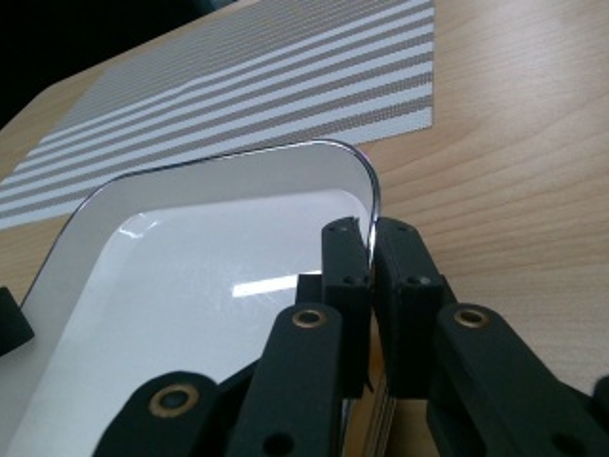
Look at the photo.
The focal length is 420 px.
16 centimetres — is the point at [21, 277] closer than that to the camera? (Y/N)

N.

What is the depth value of the point at [299, 330]? Use cm.

7 centimetres or so.

Does the gap between the lens and the point at [347, 103] exceed 46 centimetres? (Y/N)

N.

In this image, which is closer: the point at [183, 158] or the point at [33, 414]?

That would be the point at [33, 414].

For this image, determine the depth of the point at [328, 219]. Use cm.

Close to 17 centimetres.

Depth reading at the point at [590, 364]? Use cm.

Maybe 10 centimetres.

